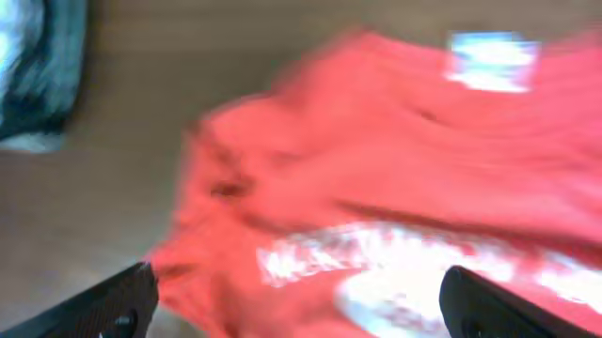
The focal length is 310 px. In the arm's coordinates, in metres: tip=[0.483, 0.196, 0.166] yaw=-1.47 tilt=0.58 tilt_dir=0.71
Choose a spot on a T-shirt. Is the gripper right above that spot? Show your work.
T-shirt: at (377, 188)
Going straight down, the gripper lands at: (371, 217)
Offset right in the picture ≈ 0.004 m
Offset up in the picture ≈ 0.024 m
Picture right, in the arm's axes = (cos(yaw), sin(yaw)) = (cos(-1.47), sin(-1.47)) = (0.101, -0.995)
Picture up, in the arm's axes = (-sin(yaw), cos(yaw)) = (0.995, 0.101)
Move = offset right × picture right + offset up × picture up = 0.004 × (0.101, -0.995) + 0.024 × (0.995, 0.101) = (0.024, -0.002) m
Goal = tip + move = (0.483, 0.196) + (0.024, -0.002) = (0.507, 0.194) m
Distance to move = √(0.024² + (-0.002)²) = 0.024 m
Lined up (within 0.02 m)? 0.024 ≥ 0.02, so no
